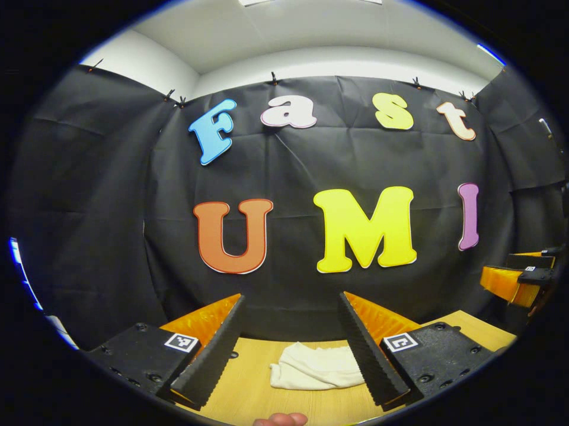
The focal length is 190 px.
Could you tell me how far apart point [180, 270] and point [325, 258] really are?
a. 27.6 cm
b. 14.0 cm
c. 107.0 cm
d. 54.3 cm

d

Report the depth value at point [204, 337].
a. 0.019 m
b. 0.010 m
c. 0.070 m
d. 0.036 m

c

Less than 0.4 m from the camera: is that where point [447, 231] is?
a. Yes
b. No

b

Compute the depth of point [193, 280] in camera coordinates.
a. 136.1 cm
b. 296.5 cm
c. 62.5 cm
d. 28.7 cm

c

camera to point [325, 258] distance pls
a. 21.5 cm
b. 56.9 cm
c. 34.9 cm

b

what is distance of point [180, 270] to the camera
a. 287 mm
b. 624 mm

b

